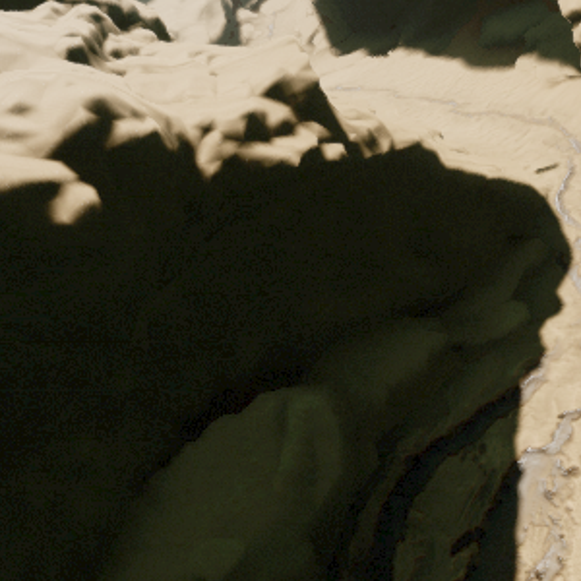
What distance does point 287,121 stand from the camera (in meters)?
12.0

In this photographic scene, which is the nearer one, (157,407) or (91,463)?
(91,463)

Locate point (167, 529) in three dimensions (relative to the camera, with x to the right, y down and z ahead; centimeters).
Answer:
(-222, 423, 1082)

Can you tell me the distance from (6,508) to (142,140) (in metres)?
6.72

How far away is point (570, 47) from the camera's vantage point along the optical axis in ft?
74.2

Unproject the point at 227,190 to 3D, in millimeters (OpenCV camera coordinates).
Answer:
(-1166, -1777, 10962)

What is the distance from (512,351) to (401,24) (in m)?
25.9

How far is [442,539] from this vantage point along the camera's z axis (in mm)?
11077

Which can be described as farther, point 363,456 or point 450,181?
point 450,181

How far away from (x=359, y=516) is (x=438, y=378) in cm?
348

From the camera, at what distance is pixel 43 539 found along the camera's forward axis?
10329 mm

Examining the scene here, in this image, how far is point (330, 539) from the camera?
1078 centimetres

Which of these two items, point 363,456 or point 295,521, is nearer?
point 295,521

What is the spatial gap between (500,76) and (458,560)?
20.4m

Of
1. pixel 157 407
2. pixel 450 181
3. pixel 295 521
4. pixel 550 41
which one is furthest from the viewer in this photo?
pixel 550 41

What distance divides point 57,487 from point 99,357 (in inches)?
96.0

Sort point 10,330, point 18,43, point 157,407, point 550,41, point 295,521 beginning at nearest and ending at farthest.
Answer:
1. point 10,330
2. point 295,521
3. point 18,43
4. point 157,407
5. point 550,41

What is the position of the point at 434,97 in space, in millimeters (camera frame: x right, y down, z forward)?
(5982, -8217, 27213)

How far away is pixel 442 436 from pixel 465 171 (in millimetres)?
6250

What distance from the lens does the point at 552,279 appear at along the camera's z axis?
607 inches

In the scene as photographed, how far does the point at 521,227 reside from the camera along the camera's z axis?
17.4 m

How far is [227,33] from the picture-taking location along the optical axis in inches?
1729

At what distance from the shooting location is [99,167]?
8.72 m
